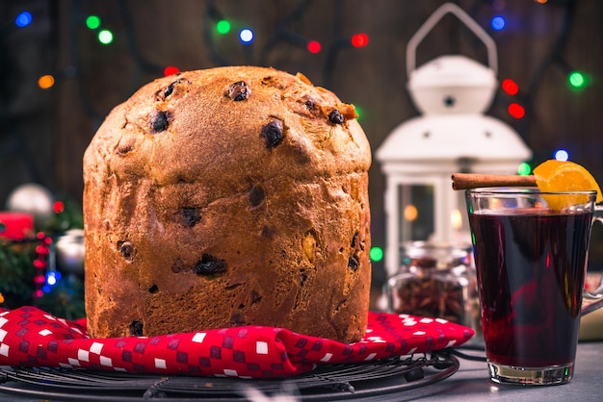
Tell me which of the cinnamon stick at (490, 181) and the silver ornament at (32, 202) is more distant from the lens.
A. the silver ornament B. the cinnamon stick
A
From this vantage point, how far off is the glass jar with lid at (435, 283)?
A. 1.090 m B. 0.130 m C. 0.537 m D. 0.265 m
A
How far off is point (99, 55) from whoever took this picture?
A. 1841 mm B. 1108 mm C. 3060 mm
A
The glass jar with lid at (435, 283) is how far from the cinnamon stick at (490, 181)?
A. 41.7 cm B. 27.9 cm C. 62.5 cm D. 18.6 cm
D
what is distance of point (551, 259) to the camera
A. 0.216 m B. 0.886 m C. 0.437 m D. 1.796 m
B
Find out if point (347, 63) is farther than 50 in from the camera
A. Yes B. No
A
